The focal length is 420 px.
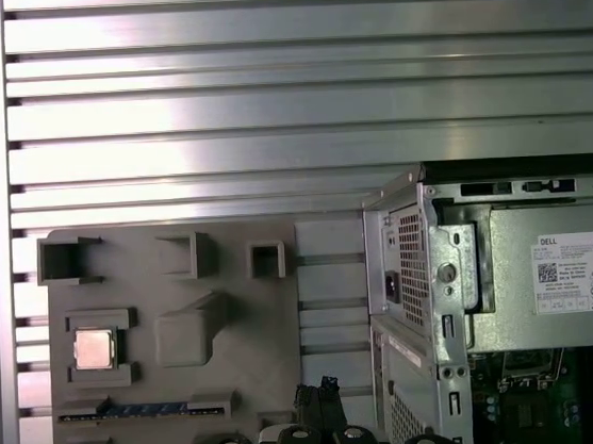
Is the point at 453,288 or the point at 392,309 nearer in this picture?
the point at 453,288

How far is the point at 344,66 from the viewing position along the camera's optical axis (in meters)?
0.395

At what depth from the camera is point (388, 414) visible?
12.40 inches

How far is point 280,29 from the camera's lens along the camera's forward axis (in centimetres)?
39.5

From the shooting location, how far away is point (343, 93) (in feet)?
1.290

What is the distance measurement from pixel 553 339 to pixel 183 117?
1.089 feet

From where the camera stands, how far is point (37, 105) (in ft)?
1.262

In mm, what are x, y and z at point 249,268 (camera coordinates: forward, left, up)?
(331, 37, -37)

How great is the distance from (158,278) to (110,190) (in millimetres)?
92

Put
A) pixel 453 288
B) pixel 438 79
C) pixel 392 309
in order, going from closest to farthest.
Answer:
1. pixel 453 288
2. pixel 392 309
3. pixel 438 79

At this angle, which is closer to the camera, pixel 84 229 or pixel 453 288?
pixel 453 288

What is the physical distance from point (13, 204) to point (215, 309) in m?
0.218

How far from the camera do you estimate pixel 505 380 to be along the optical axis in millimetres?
356

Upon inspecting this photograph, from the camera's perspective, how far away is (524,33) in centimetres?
40.2

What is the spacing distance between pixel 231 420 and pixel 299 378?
0.228 feet

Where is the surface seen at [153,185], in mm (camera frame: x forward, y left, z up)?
(382, 129, 33)

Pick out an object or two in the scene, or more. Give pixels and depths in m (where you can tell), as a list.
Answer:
- white label (548, 286): 0.224 m
- tray (262, 340): 0.368 m
- open computer case (422, 297)
- cpu (95, 348): 0.350 m

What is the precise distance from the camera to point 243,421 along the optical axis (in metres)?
0.361
